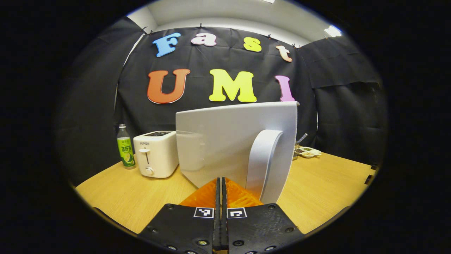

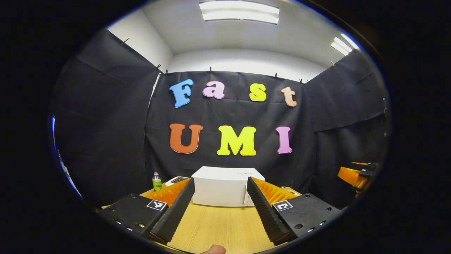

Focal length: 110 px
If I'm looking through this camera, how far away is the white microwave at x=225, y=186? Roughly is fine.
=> Estimated at 51 cm.
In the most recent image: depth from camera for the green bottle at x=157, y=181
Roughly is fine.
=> Roughly 53 cm.
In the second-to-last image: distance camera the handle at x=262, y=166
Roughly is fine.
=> Maybe 11 cm.
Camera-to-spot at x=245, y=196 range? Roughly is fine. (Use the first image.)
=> Roughly 9 cm from the viewpoint.
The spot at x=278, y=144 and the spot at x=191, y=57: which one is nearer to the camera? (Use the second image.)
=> The spot at x=278, y=144 is nearer.
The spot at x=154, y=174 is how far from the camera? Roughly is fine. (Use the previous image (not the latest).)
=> Around 29 cm.
